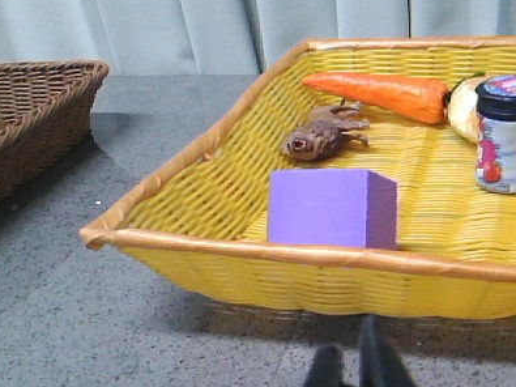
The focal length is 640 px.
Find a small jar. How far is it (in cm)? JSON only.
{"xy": [508, 134], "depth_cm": 46.3}
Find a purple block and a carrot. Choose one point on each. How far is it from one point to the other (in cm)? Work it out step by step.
Purple block: pixel (329, 209), depth: about 34.7 cm
Carrot: pixel (378, 96), depth: about 60.2 cm
Gap in the image plane: about 11.6 cm
Depth gap = 60.2 - 34.7 = 25.5 cm
Distance = sqrt(gap in the image plane^2 + depth gap^2) = sqrt(11.6^2 + 25.5^2) = 28.0 cm
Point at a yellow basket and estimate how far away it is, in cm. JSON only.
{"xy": [362, 260], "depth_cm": 31.6}
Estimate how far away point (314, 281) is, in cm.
34.2
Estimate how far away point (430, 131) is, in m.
0.601
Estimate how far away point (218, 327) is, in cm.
39.5
